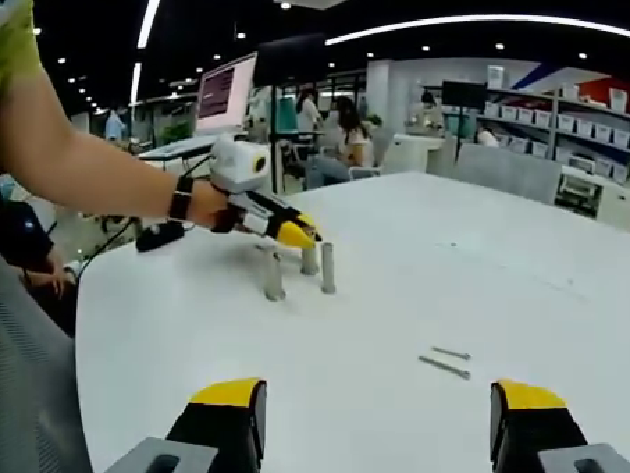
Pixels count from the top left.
What's the distance from my viewpoint to point (519,203)? (Unit: inches) A rough figure will do.
Answer:
30 inches
how far is the monitor seen at (227,89) from point (615,174) in real life
(Unit: inches) A rough figure will do.
Answer:
203 inches
What depth does the camera see the monitor seen at (227,89) at? (Unit: inches) A rough figure will do.
Answer:
32 inches
Please tell me the depth of point (188,178) as seen from the camera. (Unit: inches) A rough figure will do.
Answer:
16 inches
Please report the distance between the lens and point (615,174). (Unit: inches) A rough figure will do.
Answer:
104 inches
Of point (362,256) and point (221,185), which has the smaller depth?
Answer:
point (221,185)
i need the depth for point (545,121)
(Unit: inches) A rough figure will do.
Answer:
138 inches
How much distance separates the camera from point (148,313)? (Unit: inches) A rough figure will do.
Answer:
13 inches
